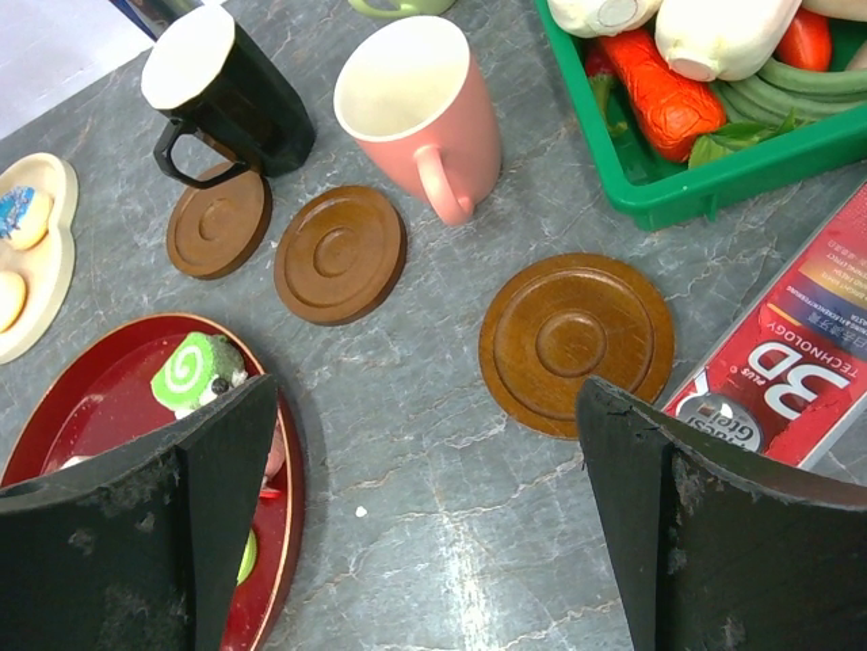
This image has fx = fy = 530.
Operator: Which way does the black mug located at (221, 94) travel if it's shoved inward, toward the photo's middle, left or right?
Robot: Right
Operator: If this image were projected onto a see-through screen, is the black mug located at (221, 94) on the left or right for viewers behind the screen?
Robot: Right
